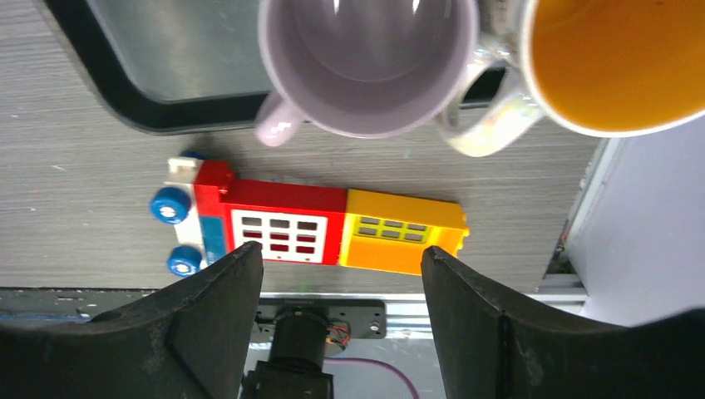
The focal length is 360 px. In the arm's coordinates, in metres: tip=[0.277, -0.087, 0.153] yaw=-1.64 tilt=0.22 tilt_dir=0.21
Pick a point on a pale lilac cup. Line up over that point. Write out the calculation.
Pale lilac cup: pixel (366, 58)
Going straight down, the gripper lands at: (355, 108)
Offset right in the image ≈ 0.006 m
Offset up in the image ≈ 0.037 m
Image right, in the arm's axes = (cos(yaw), sin(yaw)) = (cos(-1.64), sin(-1.64)) = (-0.069, -0.998)
Image up, in the arm's axes = (-sin(yaw), cos(yaw)) = (0.998, -0.069)
Move = offset right · image right + offset up · image up = 0.006 · (-0.069, -0.998) + 0.037 · (0.998, -0.069) = (0.037, -0.009) m
Target = tip + move = (0.277, -0.087) + (0.037, -0.009) = (0.314, -0.096) m
Length of the move = √(0.037² + (-0.009)²) = 0.038 m
Already lined up (within 0.02 m)? 0.038 ≥ 0.02, so no
